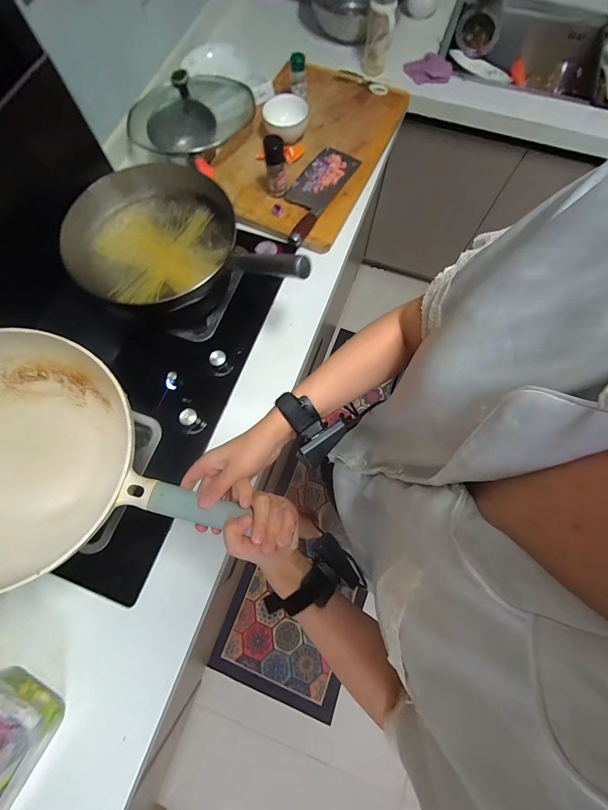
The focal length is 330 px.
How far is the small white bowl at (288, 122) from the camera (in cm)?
78.5
